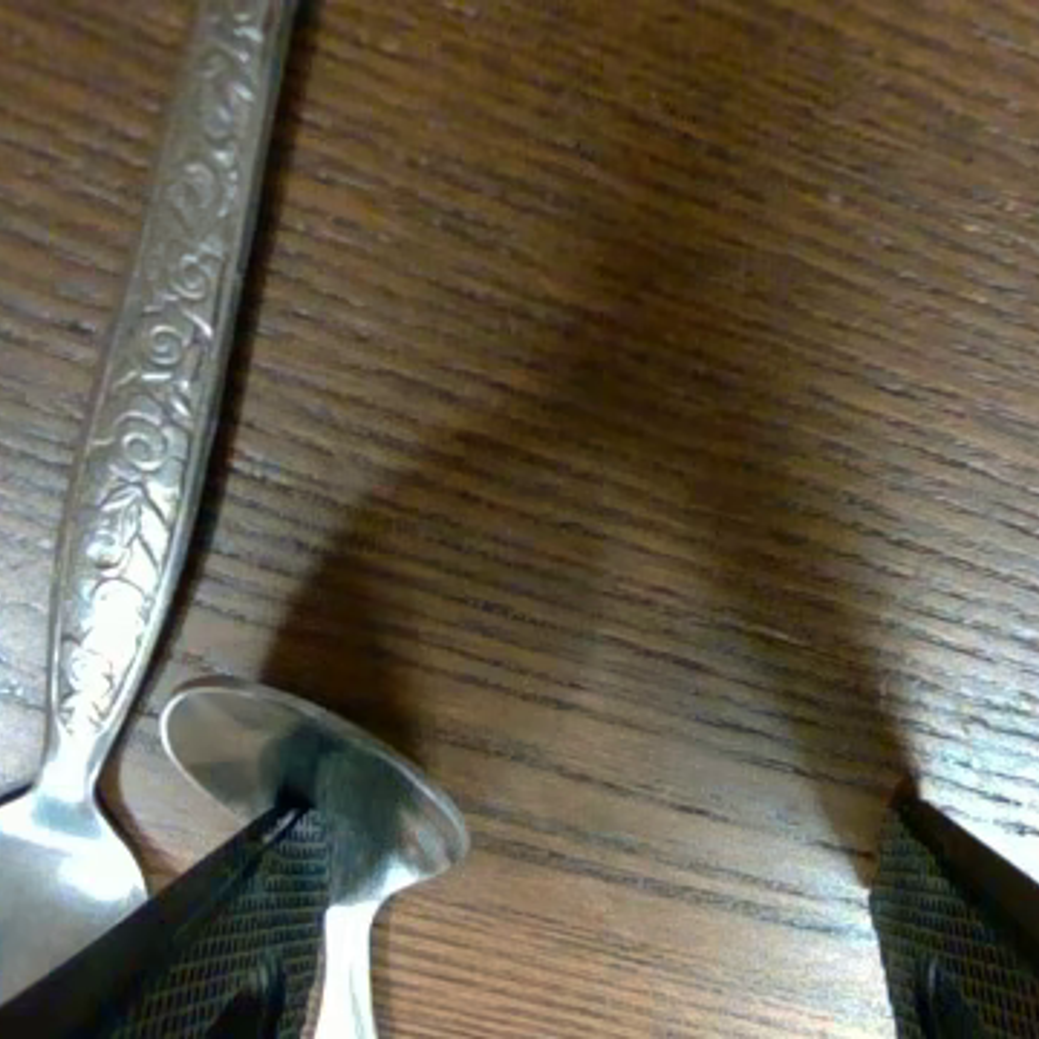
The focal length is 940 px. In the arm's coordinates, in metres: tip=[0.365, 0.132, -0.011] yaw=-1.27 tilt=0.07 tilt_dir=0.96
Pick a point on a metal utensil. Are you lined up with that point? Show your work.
Metal utensil: pixel (21, 884)
Where the gripper would land: (598, 843)
Gap right in the image ≈ -0.058 m
Gap up in the image ≈ -0.003 m
Image right, in the arm's axes = (cos(yaw), sin(yaw)) = (cos(-1.27), sin(-1.27)) = (0.296, -0.955)
Image up, in the arm's axes = (-sin(yaw), cos(yaw)) = (0.955, 0.296)
Move = gap right * image right + gap up * image up = -0.058 * (0.296, -0.955) + (-0.003) * (0.955, 0.296) = (-0.020, 0.055) m
Goal = tip + move = (0.365, 0.132) + (-0.020, 0.055) = (0.345, 0.187) m
Length of the move = sqrt((-0.020)^2 + 0.055^2) = 0.059 m
Lined up (within 0.02 m)? 0.059 >= 0.02, so no
